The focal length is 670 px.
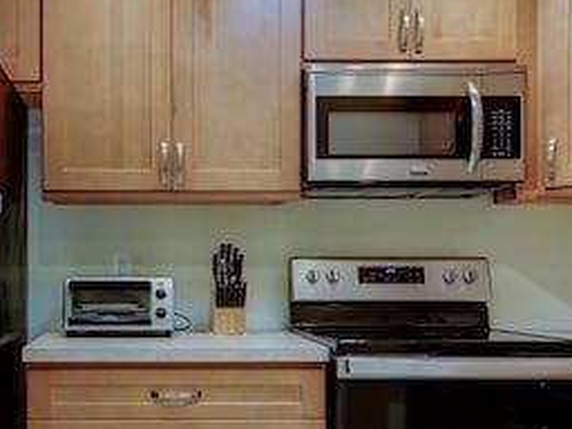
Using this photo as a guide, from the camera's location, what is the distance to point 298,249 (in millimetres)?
2623

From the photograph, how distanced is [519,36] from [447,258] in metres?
0.81

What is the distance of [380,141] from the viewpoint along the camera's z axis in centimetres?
235

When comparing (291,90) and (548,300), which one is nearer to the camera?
(291,90)

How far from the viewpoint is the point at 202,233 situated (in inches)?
101

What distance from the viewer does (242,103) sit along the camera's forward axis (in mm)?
2282

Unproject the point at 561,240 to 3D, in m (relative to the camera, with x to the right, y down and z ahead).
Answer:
(1.02, 0.10, 2.82)

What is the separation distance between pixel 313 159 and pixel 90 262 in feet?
2.99

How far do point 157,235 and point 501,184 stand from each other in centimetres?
121

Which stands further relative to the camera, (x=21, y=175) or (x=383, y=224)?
(x=383, y=224)

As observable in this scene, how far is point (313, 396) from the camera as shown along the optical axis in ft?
6.66

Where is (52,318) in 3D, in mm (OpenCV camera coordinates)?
(-883, 393, 2420)

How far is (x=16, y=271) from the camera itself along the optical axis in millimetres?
2107

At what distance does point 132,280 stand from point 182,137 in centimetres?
51

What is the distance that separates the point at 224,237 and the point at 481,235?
98 centimetres

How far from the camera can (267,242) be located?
2.61 metres

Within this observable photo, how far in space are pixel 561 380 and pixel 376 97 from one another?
1.02m

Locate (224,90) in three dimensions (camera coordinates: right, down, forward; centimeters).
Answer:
(-22, -41, 227)

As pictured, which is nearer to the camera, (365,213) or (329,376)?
(329,376)

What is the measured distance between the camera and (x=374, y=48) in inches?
93.9

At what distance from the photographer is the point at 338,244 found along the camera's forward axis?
265 cm
